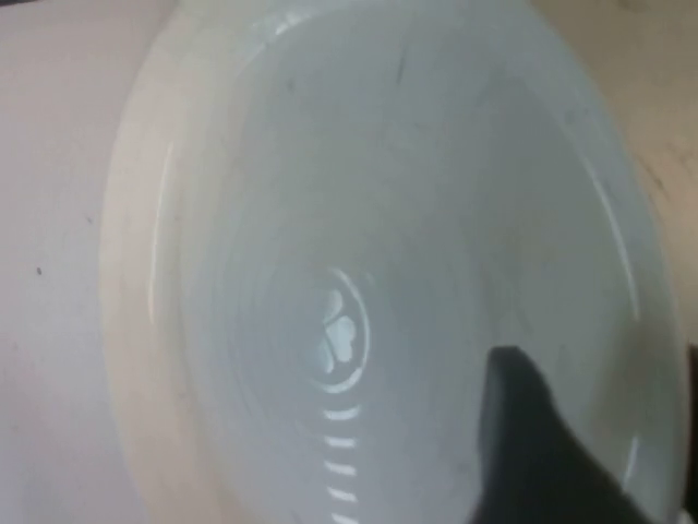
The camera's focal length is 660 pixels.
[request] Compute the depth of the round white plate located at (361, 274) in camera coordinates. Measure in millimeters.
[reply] About 184 millimeters
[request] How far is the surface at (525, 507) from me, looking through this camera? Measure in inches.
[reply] About 2.6 inches
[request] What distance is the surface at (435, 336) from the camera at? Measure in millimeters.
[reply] About 170 millimeters
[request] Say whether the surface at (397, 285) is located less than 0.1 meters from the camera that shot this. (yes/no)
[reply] No
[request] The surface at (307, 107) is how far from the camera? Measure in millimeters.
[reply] About 190 millimeters
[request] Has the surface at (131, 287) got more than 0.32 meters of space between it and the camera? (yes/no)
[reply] No
